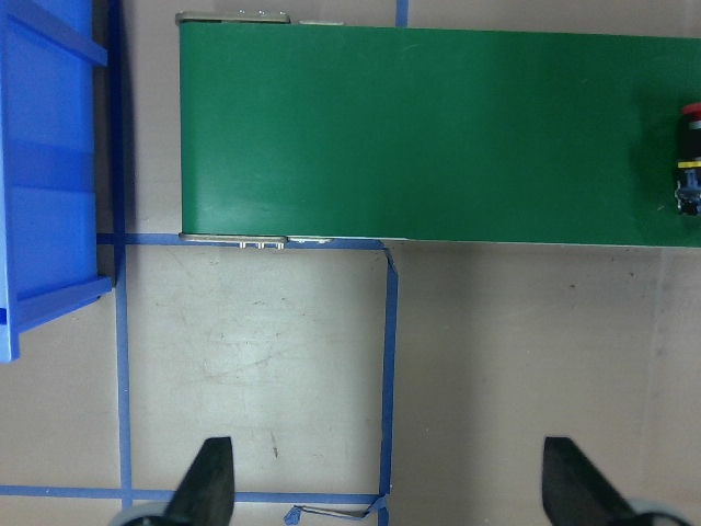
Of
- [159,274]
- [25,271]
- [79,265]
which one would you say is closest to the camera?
[25,271]

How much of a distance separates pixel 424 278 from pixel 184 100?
24.3 centimetres

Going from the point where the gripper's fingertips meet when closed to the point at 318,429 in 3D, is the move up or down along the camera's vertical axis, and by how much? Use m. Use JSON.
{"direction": "down", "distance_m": 0.094}

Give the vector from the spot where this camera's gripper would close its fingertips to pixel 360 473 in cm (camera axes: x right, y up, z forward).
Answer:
(-0.5, -13.7, 31.4)

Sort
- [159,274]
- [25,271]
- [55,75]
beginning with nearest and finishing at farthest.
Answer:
[25,271] → [55,75] → [159,274]

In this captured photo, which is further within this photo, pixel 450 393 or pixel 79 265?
pixel 450 393

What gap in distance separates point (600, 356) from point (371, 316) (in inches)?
8.36

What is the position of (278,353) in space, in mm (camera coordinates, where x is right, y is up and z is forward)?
(-67, -80, 460)

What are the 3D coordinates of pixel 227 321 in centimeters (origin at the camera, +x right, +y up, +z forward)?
(-11.3, -5.1, 45.6)

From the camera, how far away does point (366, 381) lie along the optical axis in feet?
1.52

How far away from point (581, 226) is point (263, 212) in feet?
0.77

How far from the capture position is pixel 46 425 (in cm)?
46.6

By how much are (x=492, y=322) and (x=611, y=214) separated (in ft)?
0.45

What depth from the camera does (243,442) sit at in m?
0.47

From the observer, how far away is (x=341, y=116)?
0.37 metres

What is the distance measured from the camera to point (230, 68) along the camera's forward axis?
36.2 cm

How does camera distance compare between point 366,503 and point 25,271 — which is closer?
point 25,271

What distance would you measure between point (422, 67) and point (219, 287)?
249 millimetres

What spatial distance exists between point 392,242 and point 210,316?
17.5cm

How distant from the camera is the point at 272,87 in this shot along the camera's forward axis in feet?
1.19

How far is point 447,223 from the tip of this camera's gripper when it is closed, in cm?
24.1

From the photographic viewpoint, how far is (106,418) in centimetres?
46.5

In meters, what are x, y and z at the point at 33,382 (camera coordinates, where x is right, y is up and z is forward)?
(-0.291, -0.107, 0.461)

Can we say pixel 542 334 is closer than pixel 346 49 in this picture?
No

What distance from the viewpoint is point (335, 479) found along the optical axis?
1.556 ft

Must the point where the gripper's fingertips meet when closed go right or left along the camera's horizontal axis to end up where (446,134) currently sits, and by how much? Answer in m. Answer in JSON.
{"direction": "right", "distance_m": 0.055}

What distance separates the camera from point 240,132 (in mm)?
368
